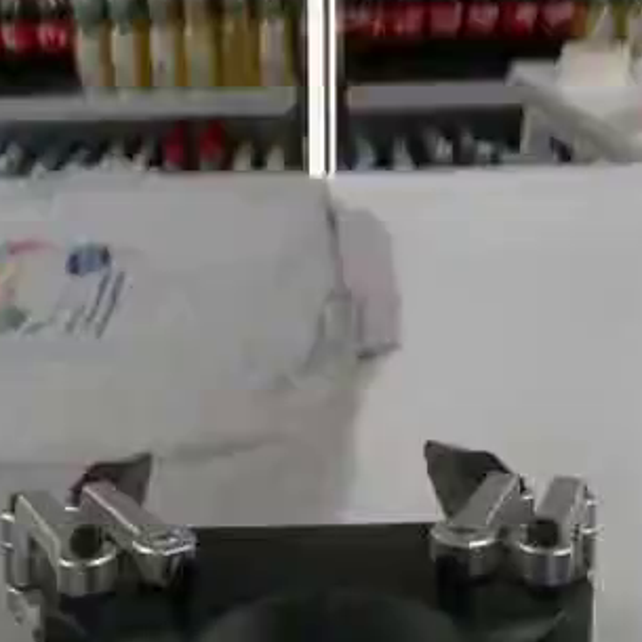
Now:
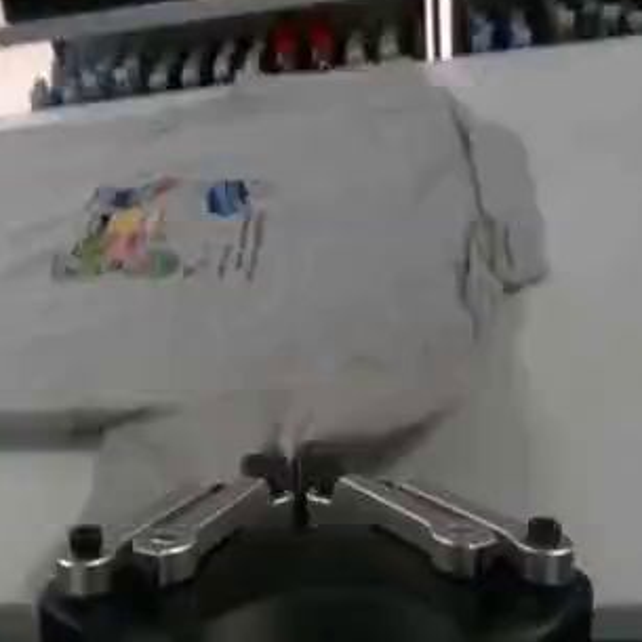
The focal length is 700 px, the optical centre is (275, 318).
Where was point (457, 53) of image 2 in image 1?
[340, 169]
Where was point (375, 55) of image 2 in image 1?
[261, 165]
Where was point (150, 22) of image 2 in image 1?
[36, 115]
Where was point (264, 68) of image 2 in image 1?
[150, 167]
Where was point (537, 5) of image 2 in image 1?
[417, 136]
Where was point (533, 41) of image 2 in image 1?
[414, 167]
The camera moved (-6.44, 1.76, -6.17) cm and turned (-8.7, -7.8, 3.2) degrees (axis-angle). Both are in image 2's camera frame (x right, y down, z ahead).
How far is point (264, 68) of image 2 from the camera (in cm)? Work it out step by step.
Match in image 1: (150, 167)
Lens distortion: small
Without the rotation = (150, 167) rotated by (8.7, 7.8, -3.2) degrees = (232, 59)
Disparity in x = 232 - 264 = -32 px
Pixels from centre = 232 - 275 = -43 px
Depth = (focal length * move right - pixels from centre * move ahead) / disparity = (700 * (-6.44) - (-43) * (-6.17)) / (-32) = (-4508 - 265.31) / (-32) = -4773.31 / (-32) = 149.2 cm
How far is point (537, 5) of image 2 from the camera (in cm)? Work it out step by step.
Match in image 1: (417, 136)
Lens distortion: small
Without the rotation = (417, 136) rotated by (8.7, 7.8, -3.2) degrees = (516, -4)
Disparity in x = 516 - 537 = -21 px
Pixels from centre = 516 - 275 = 241 px
Depth = (focal length * move right - pixels from centre * move ahead) / disparity = (700 * (-6.44) - 241 * (-6.17)) / (-21) = (-4508 - (-1486.97)) / (-21) = -3021.03 / (-21) = 143.9 cm
